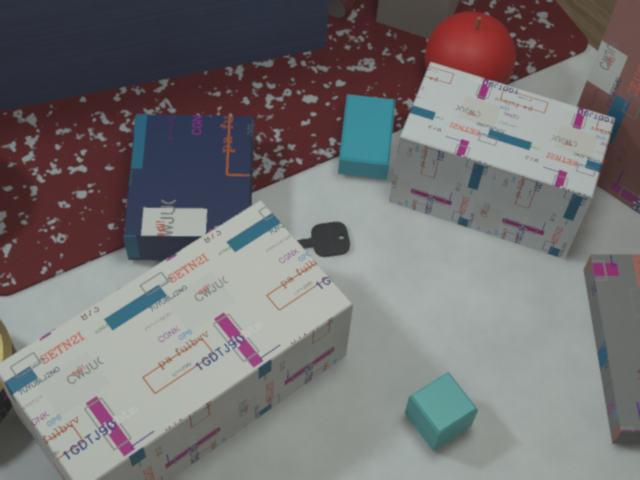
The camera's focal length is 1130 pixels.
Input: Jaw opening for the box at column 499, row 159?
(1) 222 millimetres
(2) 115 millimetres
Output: 2
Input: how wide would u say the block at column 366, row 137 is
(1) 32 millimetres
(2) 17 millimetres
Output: 1
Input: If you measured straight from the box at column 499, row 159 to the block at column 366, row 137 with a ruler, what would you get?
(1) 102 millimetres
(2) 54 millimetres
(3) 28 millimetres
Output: 1
